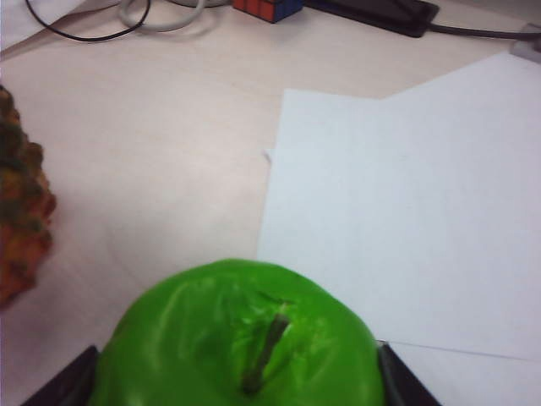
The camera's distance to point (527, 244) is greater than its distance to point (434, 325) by 40 millimeters.
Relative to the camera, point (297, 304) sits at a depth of 101 millimeters.
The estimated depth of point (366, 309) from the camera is 186 millimeters.
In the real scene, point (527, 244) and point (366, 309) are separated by 112 millimeters, point to point.
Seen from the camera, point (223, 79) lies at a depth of 322 millimeters.
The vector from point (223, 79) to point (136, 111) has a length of 79 millimeters.
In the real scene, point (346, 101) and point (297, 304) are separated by 245 millimeters, point to point.
